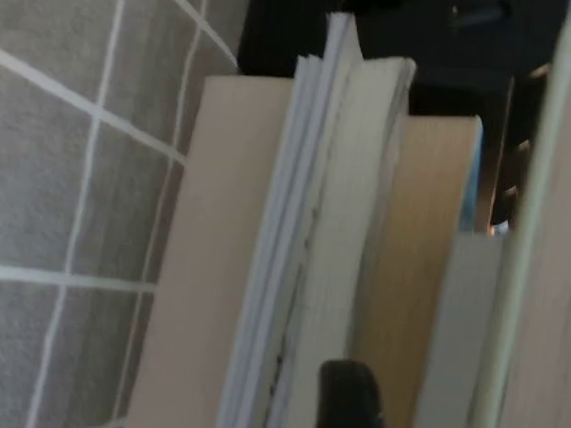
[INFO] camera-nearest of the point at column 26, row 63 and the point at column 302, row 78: point at column 26, row 63
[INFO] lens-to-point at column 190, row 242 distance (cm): 25.8
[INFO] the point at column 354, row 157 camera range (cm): 24.5
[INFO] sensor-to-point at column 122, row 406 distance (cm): 24.6
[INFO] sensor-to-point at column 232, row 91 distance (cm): 26.5
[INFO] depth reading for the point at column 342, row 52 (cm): 24.0
